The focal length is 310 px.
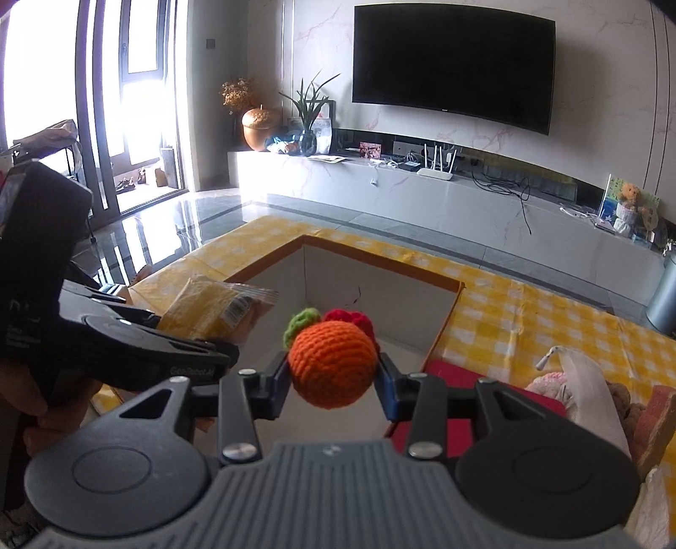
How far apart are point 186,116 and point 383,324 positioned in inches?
95.19

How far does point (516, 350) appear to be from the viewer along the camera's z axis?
0.382 metres

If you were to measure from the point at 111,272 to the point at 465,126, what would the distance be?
213.7cm

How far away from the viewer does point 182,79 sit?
71.85 inches

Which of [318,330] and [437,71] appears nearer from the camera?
[318,330]

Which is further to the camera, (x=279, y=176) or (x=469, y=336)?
(x=279, y=176)

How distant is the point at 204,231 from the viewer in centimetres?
171.8

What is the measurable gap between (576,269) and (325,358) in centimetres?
179.9

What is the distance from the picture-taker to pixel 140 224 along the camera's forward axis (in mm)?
1892

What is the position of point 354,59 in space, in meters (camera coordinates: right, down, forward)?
(0.116, -1.381, 1.588)

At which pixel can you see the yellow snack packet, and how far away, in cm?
(215, 312), 21.0 cm

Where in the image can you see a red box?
[464, 380]

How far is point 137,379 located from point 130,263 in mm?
1685

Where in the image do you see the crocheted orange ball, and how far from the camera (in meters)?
(331, 363), 0.110 meters

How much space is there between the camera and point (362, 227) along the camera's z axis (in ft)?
5.713

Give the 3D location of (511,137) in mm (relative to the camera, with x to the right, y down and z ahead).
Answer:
(998, -831, 1456)

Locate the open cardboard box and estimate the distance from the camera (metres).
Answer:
[382, 264], 0.353 metres

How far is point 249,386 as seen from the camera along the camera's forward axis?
9.2cm

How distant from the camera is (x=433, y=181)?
1.606 metres

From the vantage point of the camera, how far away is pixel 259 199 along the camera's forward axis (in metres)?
2.149

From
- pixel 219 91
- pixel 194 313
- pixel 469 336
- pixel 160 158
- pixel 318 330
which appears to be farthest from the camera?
pixel 160 158
